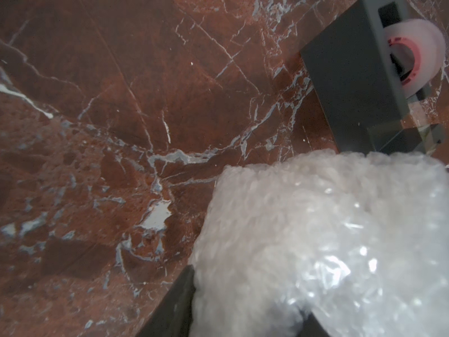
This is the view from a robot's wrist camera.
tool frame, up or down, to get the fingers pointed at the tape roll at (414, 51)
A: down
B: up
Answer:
B
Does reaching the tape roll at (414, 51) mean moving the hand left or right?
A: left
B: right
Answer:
B
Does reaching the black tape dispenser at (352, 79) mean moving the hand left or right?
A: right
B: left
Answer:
A
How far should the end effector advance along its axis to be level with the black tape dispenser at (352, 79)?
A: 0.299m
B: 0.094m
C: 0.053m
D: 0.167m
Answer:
B
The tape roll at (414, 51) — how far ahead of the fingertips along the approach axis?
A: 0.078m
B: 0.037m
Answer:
A
